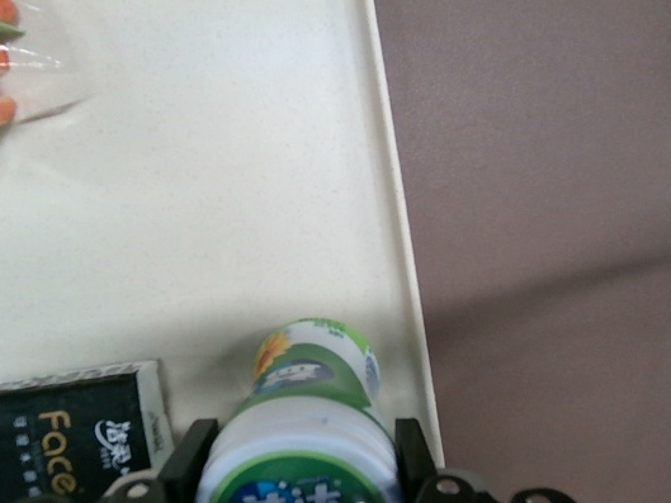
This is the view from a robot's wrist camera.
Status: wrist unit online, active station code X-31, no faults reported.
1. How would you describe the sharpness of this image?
The image is somewhat soft and grainy, although the main objects remain recognizable.
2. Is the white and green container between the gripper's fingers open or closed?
Closed, with its lid on
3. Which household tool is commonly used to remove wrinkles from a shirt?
A clothes iron
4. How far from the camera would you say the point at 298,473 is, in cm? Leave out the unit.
11.7
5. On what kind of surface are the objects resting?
They are resting on a smooth, off-white surface with a raised edge.
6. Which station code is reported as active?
The active station code is X-31.
